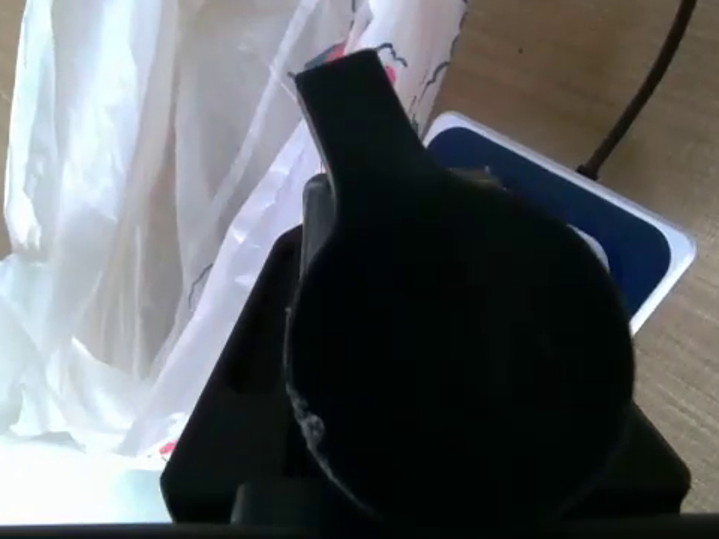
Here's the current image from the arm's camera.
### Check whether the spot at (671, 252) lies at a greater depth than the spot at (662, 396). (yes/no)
No.

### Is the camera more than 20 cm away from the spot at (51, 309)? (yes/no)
Yes.

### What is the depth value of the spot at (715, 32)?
19.5 cm.

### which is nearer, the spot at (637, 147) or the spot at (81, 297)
The spot at (637, 147).

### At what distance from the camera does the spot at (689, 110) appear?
19.6 cm.

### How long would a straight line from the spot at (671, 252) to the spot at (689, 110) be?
7.3 cm.

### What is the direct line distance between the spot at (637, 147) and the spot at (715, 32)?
5.1 cm.

